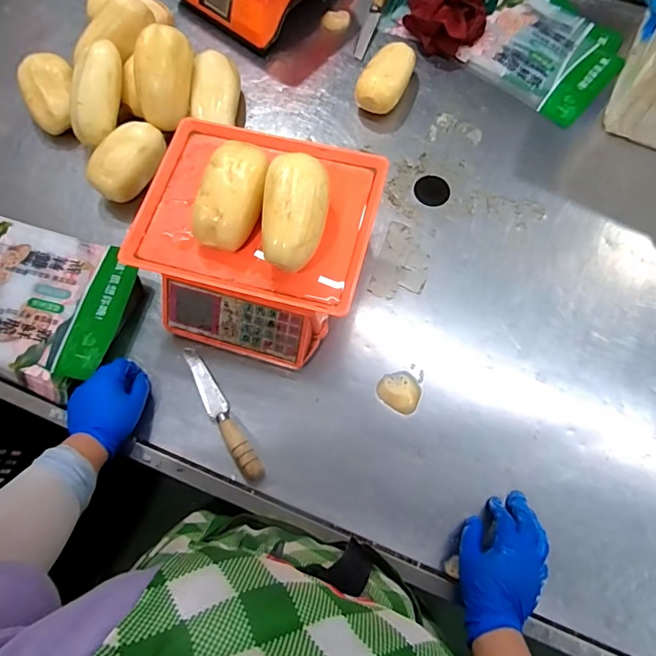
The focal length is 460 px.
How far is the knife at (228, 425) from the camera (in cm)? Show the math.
Edges: (184, 349), (259, 483)
Actual span across the line of sight ≈ 20.8 cm
Apparent span = √((259 - 184)² + (483 - 349)²) = 154 px
Depth = focal length × actual span / apparent span = 460 × 20.8 / 154 = 62.1 cm
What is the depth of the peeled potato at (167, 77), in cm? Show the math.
Edges: (168, 25), (159, 130)
Actual span across the line of sight ≈ 16.9 cm
Apparent span = √((168 - 159)² + (130 - 25)²) = 105 px
Depth = focal length × actual span / apparent span = 460 × 16.9 / 105 = 74.0 cm
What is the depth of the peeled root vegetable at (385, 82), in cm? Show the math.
Edges: (404, 42), (366, 112)
Actual span across the line of sight ≈ 13.6 cm
Apparent span = √((404 - 366)² + (112 - 42)²) = 80 px
Depth = focal length × actual span / apparent span = 460 × 13.6 / 80 = 78.2 cm
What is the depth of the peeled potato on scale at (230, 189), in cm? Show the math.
Edges: (247, 143), (215, 248)
Actual span across the line of sight ≈ 13.6 cm
Apparent span = √((247 - 215)² + (248 - 143)²) = 110 px
Depth = focal length × actual span / apparent span = 460 × 13.6 / 110 = 56.9 cm
